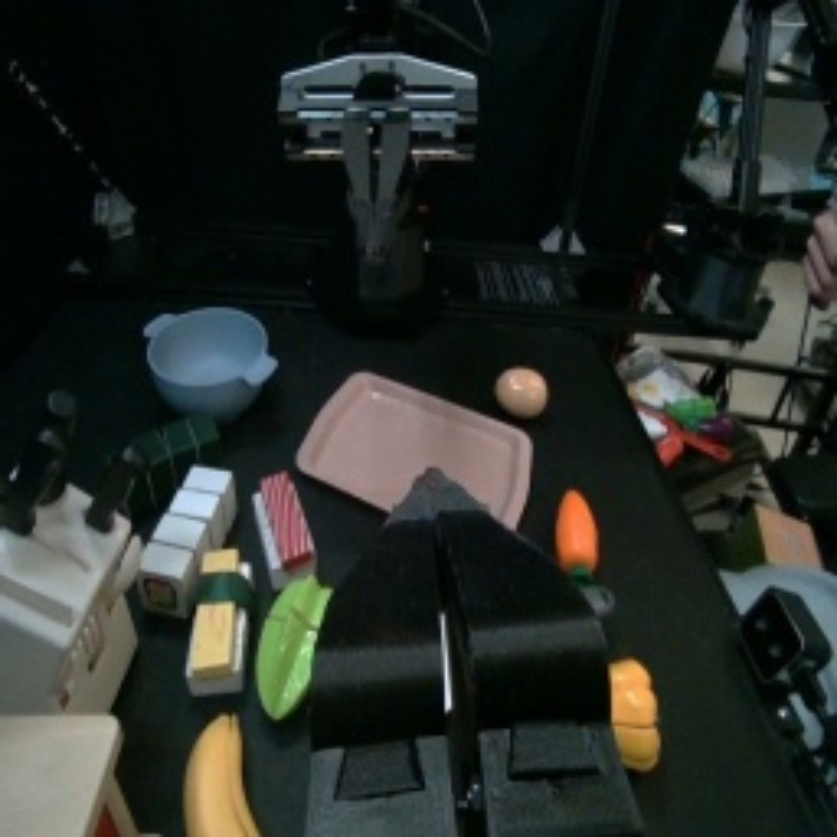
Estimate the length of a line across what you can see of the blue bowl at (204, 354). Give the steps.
True size ≈ 11.0 cm
Edge pixels: (206, 308), (218, 418)
Size in pixels = √((218 - 206)² + (418 - 308)²) = 111 px
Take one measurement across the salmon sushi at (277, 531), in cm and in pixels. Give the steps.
True size ≈ 3.8 cm
Edge pixels: (258, 536), (306, 524)
Size in pixels = √((306 - 258)² + (536 - 524)²) = 49 px
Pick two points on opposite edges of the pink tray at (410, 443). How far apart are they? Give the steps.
True size ≈ 20.8 cm
Edge pixels: (316, 420), (525, 496)
Size in pixels = √((525 - 316)² + (496 - 420)²) = 222 px
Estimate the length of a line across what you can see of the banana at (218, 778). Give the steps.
True size ≈ 3.0 cm
Edge pixels: (184, 785), (238, 775)
Size in pixels = √((238 - 184)² + (785 - 775)²) = 55 px
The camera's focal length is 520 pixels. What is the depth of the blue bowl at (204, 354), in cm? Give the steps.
Depth = focal length · true size / size in pixels = 520 · 11.0 / 111 = 51.5 cm
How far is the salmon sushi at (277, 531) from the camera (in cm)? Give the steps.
Depth = focal length · true size / size in pixels = 520 · 3.8 / 49 = 40.3 cm
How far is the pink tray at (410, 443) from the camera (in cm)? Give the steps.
Depth = focal length · true size / size in pixels = 520 · 20.8 / 222 = 48.7 cm
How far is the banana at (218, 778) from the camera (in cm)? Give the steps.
Depth = focal length · true size / size in pixels = 520 · 3.0 / 55 = 28.4 cm
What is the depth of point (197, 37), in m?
0.67
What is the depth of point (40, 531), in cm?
25.9
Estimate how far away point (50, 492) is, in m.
0.27
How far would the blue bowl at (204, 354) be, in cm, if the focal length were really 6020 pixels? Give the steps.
Depth = focal length · true size / size in pixels = 6020 · 11.0 / 111 = 596.6 cm
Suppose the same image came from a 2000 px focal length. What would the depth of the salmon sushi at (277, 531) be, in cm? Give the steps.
Depth = focal length · true size / size in pixels = 2000 · 3.8 / 49 = 155.1 cm
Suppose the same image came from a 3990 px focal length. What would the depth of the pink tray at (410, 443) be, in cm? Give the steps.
Depth = focal length · true size / size in pixels = 3990 · 20.8 / 222 = 373.8 cm
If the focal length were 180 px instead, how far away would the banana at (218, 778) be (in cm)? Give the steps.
Depth = focal length · true size / size in pixels = 180 · 3.0 / 55 = 9.8 cm
